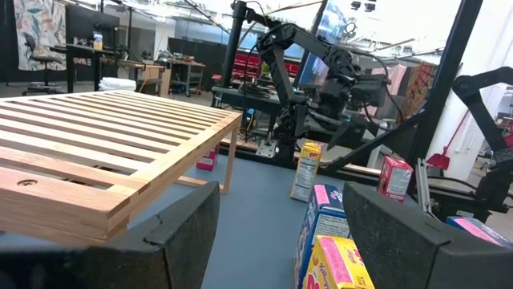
Prompt: Is the Euclidean distance from the gripper fingertips to the yellow cereal box @ <337, 271> at most 20 cm?
Response: yes

Prompt: From the camera's view, does the yellow cereal box @ <337, 271> sit to the right or to the left of the blue cereal box @ <470, 225>?
Response: left

Prompt: Does moving the blue cereal box @ <470, 225> to where the yellow cereal box @ <337, 271> is mean moving it farther from the camera or closer to the camera?
Response: closer

